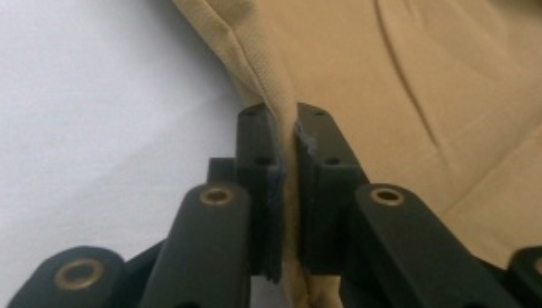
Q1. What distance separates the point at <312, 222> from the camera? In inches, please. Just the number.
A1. 3.4

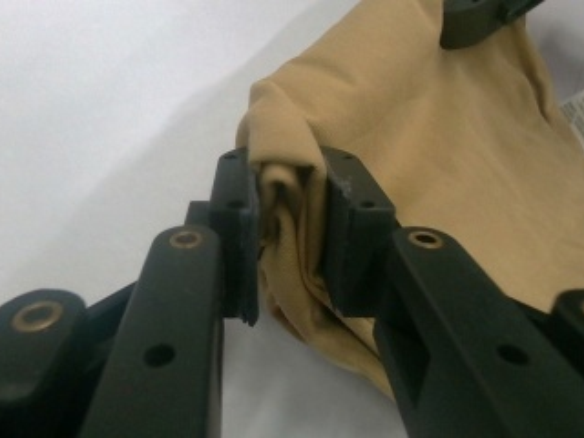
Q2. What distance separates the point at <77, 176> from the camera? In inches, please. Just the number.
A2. 4.5

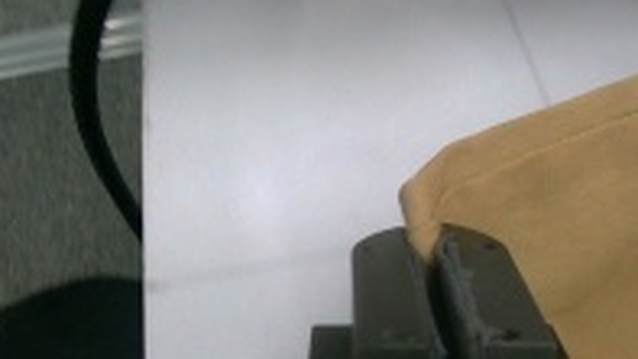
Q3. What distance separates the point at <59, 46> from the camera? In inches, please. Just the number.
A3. 44.8

